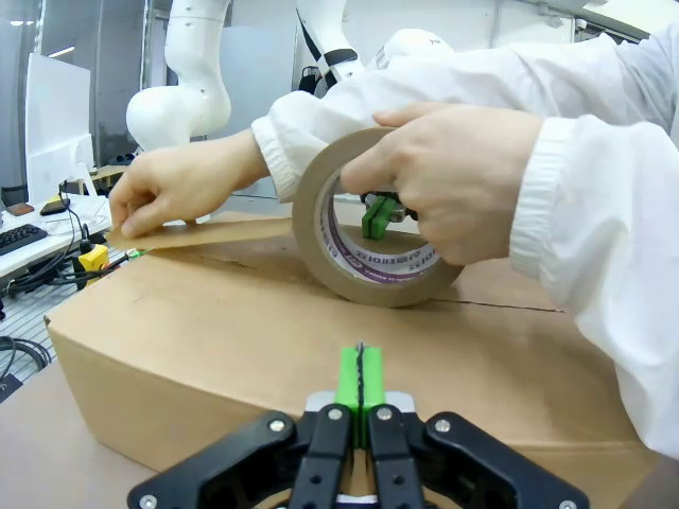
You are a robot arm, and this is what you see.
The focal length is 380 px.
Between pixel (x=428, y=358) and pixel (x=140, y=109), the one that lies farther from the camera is pixel (x=140, y=109).
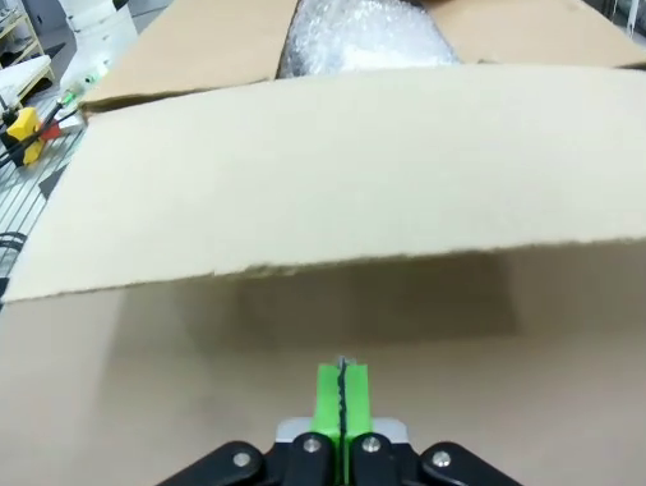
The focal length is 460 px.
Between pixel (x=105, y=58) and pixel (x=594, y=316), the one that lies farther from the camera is pixel (x=105, y=58).
